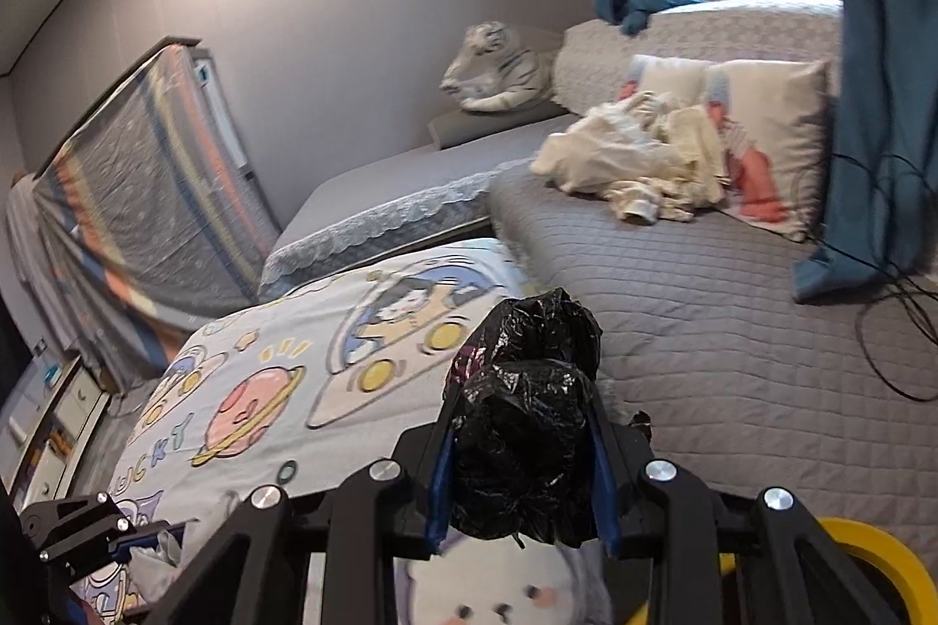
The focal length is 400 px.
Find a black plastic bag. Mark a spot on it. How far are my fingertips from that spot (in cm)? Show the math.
Where the fingertips would meet: at (526, 402), depth ~ 12.9 cm
Black plastic bag: at (525, 369), depth ~ 10.8 cm
Forward = object depth - fingertip depth = 10.8 - 12.9 = -2.1 cm
Right of the fingertips ~ -0.1 cm
Down from the fingertips ~ -1.5 cm
Total distance = sqrt(forward**2 + right**2 + down**2) = sqrt((-2.1)**2 + (-0.1)**2 + (-1.5)**2) = 2.6 cm
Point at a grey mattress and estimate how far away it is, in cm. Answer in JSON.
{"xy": [758, 390], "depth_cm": 42.0}
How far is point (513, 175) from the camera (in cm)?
127.2
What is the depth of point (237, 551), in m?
0.050
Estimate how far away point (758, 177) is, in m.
0.708
